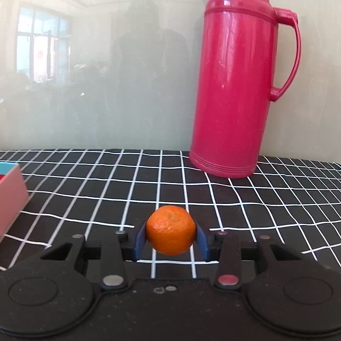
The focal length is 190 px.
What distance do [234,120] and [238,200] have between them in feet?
0.401

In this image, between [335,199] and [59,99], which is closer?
[335,199]

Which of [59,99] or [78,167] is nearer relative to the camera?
[78,167]

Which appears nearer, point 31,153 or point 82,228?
point 82,228

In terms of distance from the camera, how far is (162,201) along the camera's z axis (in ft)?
0.843

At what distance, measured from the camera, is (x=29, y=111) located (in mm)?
373

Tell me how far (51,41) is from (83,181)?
331mm

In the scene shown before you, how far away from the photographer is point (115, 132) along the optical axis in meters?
0.411

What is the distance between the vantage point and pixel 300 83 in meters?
0.351

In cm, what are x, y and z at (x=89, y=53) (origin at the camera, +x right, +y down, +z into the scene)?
(-16.6, -24.3, 32.6)

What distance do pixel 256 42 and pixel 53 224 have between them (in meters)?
0.370

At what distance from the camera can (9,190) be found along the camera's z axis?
184mm

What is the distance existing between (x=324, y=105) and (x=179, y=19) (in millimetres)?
407

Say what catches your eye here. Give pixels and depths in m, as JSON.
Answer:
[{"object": "small orange tangerine", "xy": [171, 229], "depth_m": 0.110}, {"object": "tall pink thermos jug", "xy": [239, 89], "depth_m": 0.263}, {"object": "black checked tablecloth", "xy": [281, 199], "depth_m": 0.272}]

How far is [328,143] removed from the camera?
41.8 centimetres

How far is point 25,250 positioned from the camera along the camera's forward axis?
159 millimetres

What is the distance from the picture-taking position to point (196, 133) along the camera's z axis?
33.9 centimetres

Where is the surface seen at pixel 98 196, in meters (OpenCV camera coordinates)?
(-0.099, 0.035, 0.257)
